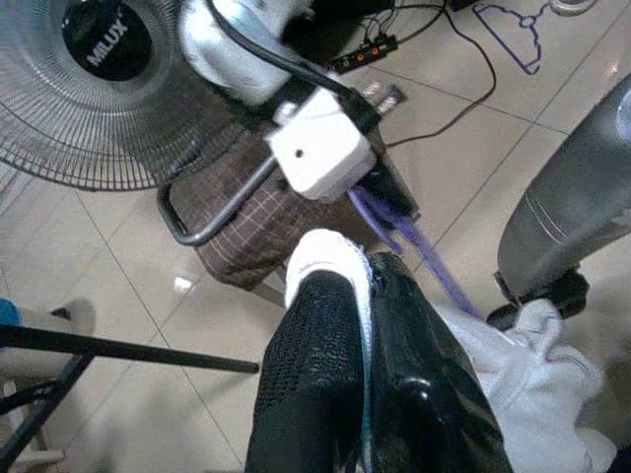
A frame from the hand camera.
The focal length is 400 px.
- depth diff the brown checked basket near <247, 211> - the surface at <272, 362> (cm): 68.5
- the surface at <214, 421> distance from viewpoint (cm): 113.4
- sensor-to-surface at <290, 19> distance (cm): 24.4
- greater camera distance (the surface at <356, 248>, the surface at <573, 249>): surface at <573, 249>
- the surface at <399, 261> camera distance (cm): 8.8
- the brown checked basket near <247, 211> distance from the surface at <290, 19> (cm): 52.5
- range the surface at <214, 421> to the surface at <225, 31> (cm): 112.9
- the surface at <225, 31> depth (from camera) (cm): 22.4
